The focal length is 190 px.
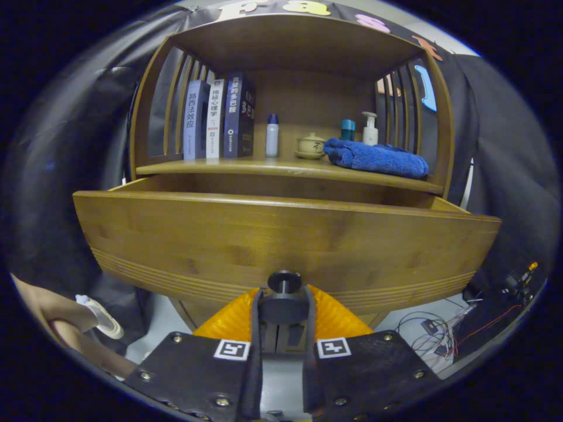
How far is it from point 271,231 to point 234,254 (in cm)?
3.8

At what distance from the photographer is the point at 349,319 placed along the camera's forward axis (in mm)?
86

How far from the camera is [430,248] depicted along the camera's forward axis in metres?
0.137

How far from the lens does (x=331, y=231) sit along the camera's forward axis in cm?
13.1

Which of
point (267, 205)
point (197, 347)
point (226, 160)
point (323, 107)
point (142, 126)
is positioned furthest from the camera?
point (323, 107)

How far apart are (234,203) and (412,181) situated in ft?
0.945

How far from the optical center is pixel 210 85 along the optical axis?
0.377m

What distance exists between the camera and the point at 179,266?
0.151 metres

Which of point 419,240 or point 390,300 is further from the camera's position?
point 390,300

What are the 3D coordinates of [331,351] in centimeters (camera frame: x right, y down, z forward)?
(2.0, 6.4, 5.4)

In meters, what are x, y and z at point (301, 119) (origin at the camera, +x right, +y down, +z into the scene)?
(0.059, -0.328, 0.536)

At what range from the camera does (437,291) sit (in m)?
0.158

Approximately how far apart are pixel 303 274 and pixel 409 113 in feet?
1.512

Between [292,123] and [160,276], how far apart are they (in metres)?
0.571

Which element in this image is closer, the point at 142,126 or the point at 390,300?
the point at 390,300

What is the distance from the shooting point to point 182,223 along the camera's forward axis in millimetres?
137

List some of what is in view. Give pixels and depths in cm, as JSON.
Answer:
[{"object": "folded blue towel", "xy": [377, 158], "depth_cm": 27.4}, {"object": "countertop", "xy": [269, 167], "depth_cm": 25.1}, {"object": "small bottle", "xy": [272, 135], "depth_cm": 46.6}, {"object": "pump bottle", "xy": [370, 129], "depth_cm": 45.2}, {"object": "wooden drawer", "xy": [281, 240], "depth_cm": 13.6}, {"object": "lidded teacup", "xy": [311, 145], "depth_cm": 45.7}]

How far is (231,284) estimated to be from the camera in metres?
0.152
